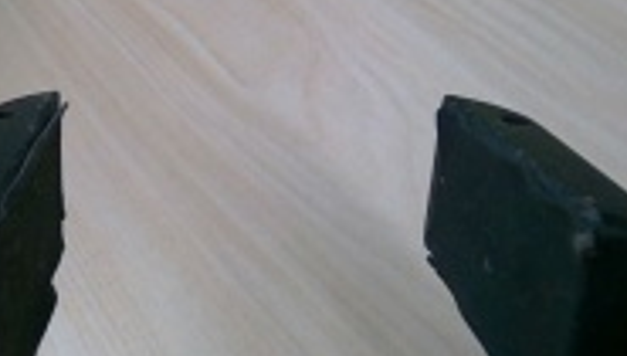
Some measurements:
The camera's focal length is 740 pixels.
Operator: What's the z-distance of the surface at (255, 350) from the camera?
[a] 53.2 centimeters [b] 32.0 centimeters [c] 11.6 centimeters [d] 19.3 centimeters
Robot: [d] 19.3 centimeters
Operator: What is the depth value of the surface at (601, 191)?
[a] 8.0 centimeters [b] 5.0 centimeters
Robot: [a] 8.0 centimeters
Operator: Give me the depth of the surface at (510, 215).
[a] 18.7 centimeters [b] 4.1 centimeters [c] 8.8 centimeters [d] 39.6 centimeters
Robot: [c] 8.8 centimeters
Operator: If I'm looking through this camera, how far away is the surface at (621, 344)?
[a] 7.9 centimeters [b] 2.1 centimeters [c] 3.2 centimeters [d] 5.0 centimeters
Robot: [a] 7.9 centimeters
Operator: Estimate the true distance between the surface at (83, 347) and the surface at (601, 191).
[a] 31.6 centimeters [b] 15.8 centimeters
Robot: [b] 15.8 centimeters
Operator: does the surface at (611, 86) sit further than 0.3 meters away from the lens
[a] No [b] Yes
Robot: [a] No
